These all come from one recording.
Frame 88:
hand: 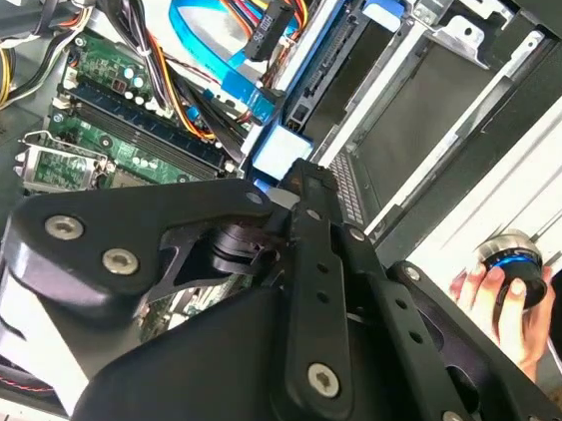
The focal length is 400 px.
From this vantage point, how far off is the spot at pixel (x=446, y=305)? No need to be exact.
11cm
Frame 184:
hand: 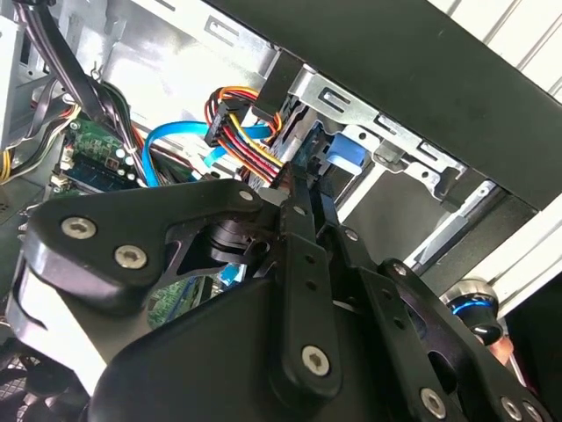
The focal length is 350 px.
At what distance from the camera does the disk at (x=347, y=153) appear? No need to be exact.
15cm
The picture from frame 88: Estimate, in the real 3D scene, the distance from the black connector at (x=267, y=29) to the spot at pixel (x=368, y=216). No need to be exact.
15cm
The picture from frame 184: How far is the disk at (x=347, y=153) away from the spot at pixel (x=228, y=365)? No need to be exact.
11cm
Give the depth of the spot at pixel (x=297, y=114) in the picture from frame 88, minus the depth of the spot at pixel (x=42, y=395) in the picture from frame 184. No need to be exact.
-12cm
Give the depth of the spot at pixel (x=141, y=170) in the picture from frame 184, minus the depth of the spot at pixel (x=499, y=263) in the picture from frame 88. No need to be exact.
-14cm
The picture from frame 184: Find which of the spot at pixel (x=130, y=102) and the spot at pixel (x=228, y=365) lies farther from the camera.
The spot at pixel (x=130, y=102)
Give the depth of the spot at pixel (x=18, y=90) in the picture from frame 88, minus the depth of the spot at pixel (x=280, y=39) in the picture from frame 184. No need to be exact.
21cm
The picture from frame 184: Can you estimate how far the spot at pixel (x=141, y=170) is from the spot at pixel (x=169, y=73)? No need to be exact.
9cm
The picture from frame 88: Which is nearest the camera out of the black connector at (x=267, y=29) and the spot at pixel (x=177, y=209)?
The spot at pixel (x=177, y=209)
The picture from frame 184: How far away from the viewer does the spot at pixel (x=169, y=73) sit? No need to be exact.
29cm
